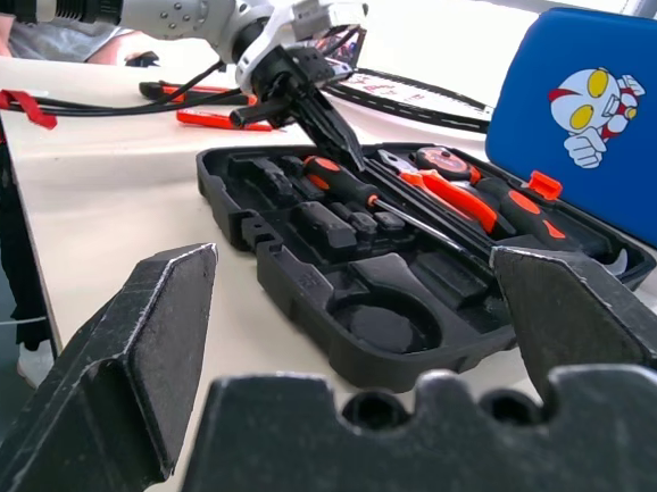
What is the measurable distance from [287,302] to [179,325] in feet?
0.506

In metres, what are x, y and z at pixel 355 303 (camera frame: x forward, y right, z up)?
(0.235, 0.014, -0.030)

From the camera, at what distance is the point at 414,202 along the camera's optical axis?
32.3cm

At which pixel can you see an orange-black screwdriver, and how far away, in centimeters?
[348,183], 33.1 centimeters

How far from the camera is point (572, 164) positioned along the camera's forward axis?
0.440 meters

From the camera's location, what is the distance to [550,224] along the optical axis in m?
0.329

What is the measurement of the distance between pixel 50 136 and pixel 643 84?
50.0 centimetres

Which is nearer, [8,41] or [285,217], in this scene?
[285,217]

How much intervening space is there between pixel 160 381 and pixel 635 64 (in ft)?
1.534

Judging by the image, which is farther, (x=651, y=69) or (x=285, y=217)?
(x=651, y=69)

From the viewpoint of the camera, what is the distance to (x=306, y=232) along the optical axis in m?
0.281

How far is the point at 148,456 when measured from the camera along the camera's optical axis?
0.065 metres

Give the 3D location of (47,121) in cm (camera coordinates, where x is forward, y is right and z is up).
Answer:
(36.0, -22.9, 10.2)

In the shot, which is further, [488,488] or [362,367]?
[362,367]

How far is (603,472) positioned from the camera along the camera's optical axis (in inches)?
1.52

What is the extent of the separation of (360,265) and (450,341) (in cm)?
6.7

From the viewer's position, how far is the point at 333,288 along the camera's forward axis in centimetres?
23.0

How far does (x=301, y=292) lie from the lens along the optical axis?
21.8 cm
